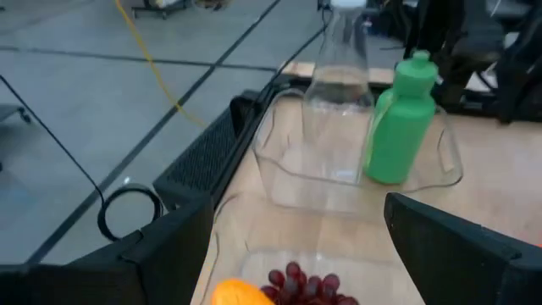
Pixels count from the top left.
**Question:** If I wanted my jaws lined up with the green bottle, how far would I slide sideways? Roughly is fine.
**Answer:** right by 15 centimetres

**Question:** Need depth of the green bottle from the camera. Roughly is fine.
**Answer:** approximately 34 centimetres

